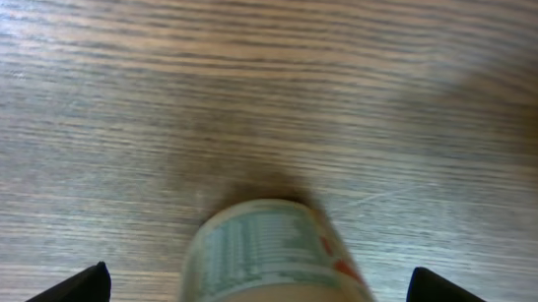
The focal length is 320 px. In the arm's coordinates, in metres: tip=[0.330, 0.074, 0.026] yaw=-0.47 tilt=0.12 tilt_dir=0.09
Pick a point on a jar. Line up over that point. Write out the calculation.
Jar: at (274, 289)
Spot straight below the gripper: (249, 218)
Offset right in the image ≈ 0.003 m
Offset up in the image ≈ 0.010 m (as if seen from straight overhead; perspective puts the point's pixel below the landing spot)
Image right, in the arm's axes = (cos(yaw), sin(yaw)) = (cos(-0.47), sin(-0.47)) = (0.892, -0.453)
Image up, in the arm's axes = (-sin(yaw), cos(yaw)) = (0.453, 0.892)
Move = offset right × image right + offset up × image up = 0.003 × (0.892, -0.453) + 0.010 × (0.453, 0.892) = (0.007, 0.008) m
Goal = tip + move = (0.330, 0.074) + (0.007, 0.008) = (0.337, 0.082) m
Distance to move = √(0.007² + 0.008²) = 0.011 m
Already lined up (within 0.02 m)? 0.011 < 0.02, so yes
